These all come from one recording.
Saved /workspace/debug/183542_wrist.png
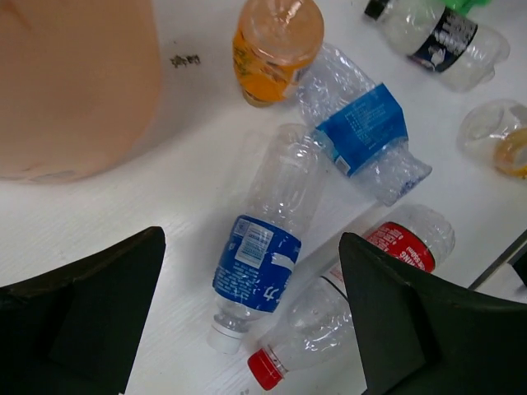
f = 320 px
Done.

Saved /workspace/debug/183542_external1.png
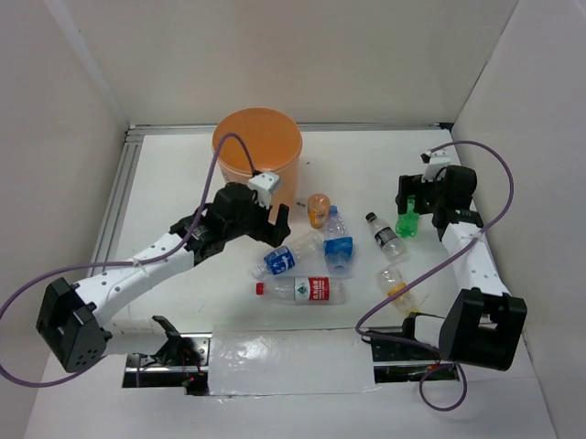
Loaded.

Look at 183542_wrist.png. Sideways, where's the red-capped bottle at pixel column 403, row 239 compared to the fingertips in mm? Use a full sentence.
The side-to-side move that centers the gripper on the red-capped bottle at pixel column 403, row 239 is 134 mm to the right.
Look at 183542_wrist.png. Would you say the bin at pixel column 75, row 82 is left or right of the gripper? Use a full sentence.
In the photo, the bin at pixel column 75, row 82 is found to the left of the gripper.
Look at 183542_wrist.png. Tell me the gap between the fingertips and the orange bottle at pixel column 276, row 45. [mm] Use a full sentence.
Distance from the claw tips to the orange bottle at pixel column 276, row 45 is estimated at 146 mm.
